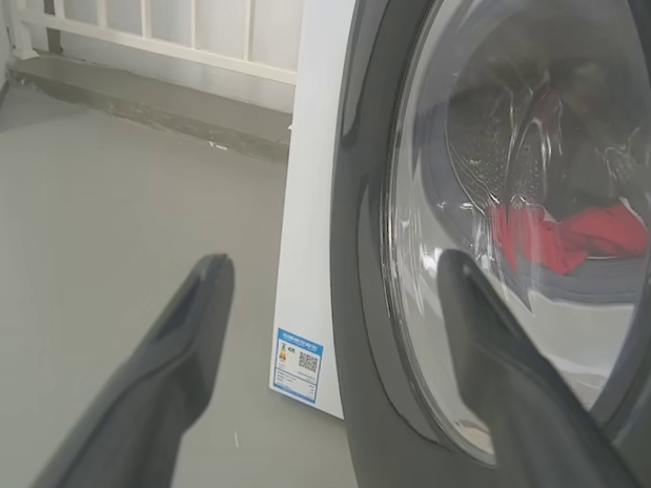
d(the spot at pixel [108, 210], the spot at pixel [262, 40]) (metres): 0.726
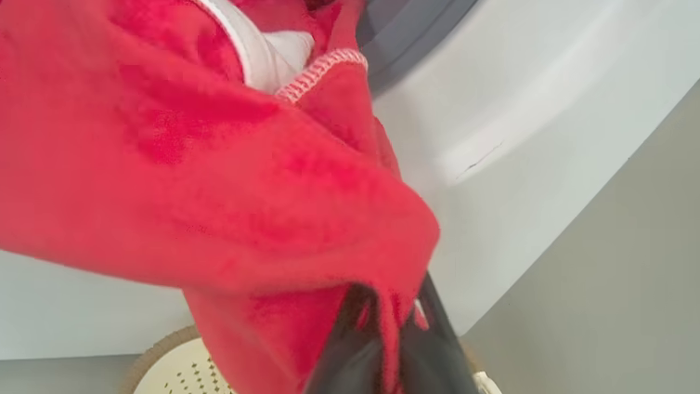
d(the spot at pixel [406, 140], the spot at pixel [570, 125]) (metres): 0.100
